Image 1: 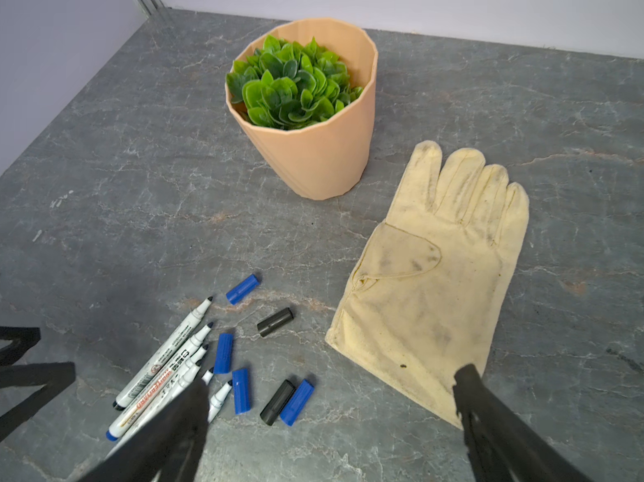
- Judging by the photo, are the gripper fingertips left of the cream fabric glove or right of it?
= left
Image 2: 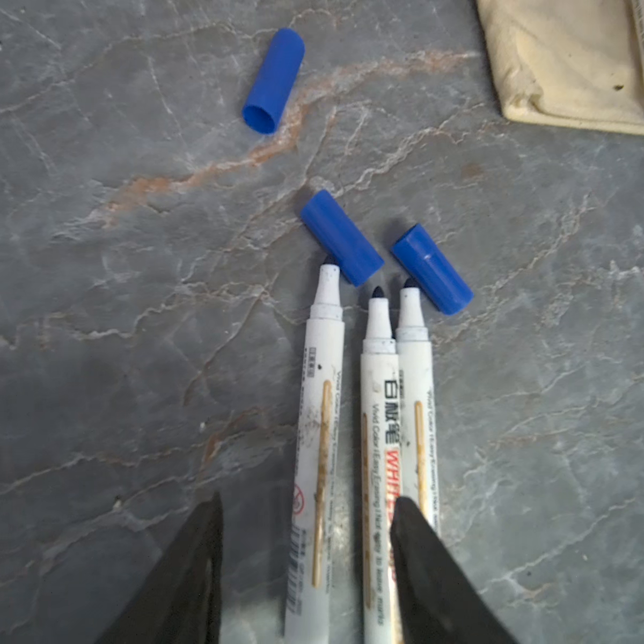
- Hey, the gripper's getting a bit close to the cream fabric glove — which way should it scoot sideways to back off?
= left
